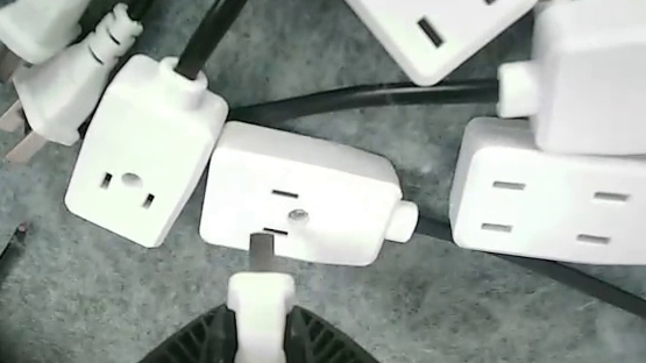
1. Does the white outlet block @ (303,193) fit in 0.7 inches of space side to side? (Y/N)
N
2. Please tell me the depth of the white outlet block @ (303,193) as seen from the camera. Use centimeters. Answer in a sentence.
The z-distance from the camera to the white outlet block @ (303,193) is 14.0 centimeters.
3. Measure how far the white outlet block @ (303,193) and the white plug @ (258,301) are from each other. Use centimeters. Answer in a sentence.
The white outlet block @ (303,193) and the white plug @ (258,301) are 3.4 centimeters apart.
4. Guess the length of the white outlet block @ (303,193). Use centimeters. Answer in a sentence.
The physical length of the white outlet block @ (303,193) comes to roughly 5.9 centimeters.
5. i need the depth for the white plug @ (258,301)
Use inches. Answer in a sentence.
Seen from the camera, the white plug @ (258,301) lies at a depth of 4.8 inches.
